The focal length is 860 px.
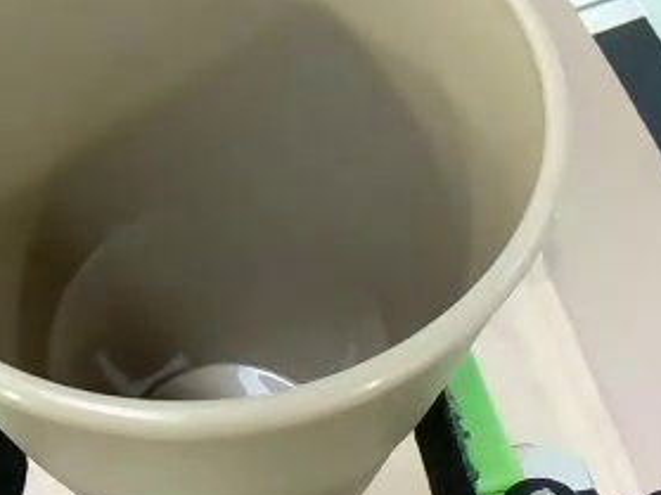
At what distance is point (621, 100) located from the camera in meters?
0.51

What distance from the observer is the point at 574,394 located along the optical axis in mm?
448

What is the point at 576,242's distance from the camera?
0.48 metres

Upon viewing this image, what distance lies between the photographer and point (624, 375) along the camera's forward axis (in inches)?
17.63

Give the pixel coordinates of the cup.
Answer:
(204,204)

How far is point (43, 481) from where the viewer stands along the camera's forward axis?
456 mm

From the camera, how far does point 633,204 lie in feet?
1.58
